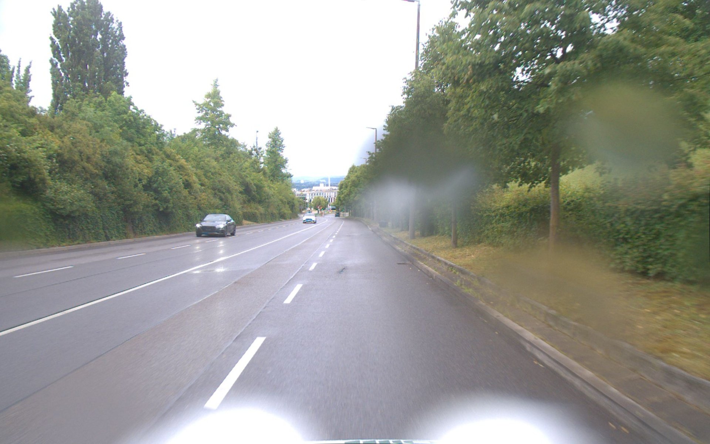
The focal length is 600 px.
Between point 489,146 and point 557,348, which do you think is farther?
point 489,146

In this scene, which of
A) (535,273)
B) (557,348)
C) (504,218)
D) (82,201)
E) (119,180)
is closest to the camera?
(557,348)

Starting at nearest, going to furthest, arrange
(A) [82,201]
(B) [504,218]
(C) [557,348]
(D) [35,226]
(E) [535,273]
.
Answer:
(C) [557,348], (E) [535,273], (B) [504,218], (D) [35,226], (A) [82,201]

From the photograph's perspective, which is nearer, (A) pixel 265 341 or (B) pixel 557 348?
(B) pixel 557 348

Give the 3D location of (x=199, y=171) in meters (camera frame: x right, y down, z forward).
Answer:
(-13.75, -3.77, 50.95)

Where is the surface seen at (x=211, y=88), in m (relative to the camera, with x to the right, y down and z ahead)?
(-16.94, -13.99, 67.72)

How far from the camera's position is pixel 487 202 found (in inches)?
699

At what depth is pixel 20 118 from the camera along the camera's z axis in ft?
79.2

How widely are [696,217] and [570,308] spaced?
1.82 metres

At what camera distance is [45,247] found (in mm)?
21726

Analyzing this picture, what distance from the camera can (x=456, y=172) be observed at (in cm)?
2064

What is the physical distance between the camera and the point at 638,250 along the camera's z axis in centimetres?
884

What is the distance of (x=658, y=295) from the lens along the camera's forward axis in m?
7.45

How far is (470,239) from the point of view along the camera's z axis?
2064 cm

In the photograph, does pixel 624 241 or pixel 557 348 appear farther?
pixel 624 241

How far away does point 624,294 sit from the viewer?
7.85 meters

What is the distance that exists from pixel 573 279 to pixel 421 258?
9.72 metres

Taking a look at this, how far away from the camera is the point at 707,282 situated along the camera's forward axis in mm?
7473

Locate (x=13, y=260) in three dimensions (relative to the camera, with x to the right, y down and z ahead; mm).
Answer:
(-10349, 1191, 17786)

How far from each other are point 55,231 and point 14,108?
4953 millimetres

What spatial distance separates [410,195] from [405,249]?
6245mm

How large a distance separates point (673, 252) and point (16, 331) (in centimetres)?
874

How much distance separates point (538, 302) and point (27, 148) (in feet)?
68.0
